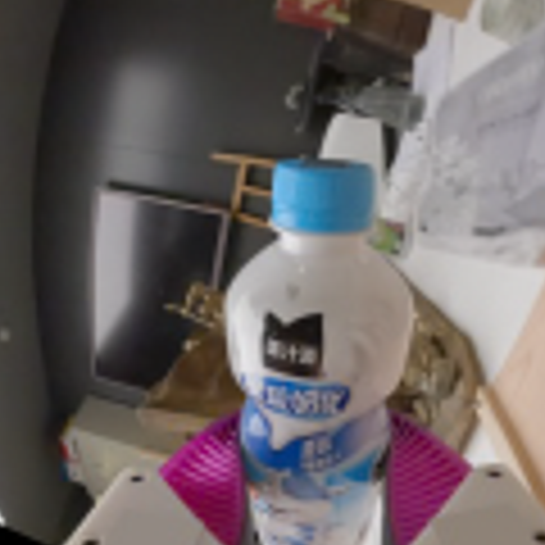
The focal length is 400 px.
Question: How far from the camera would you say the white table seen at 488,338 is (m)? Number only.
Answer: 0.385

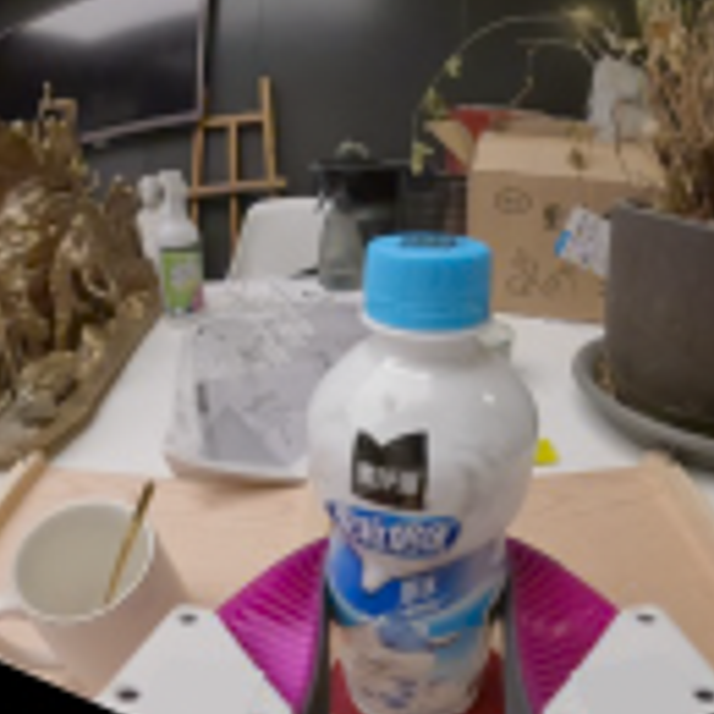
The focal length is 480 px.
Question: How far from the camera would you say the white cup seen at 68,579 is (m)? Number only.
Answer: 0.207

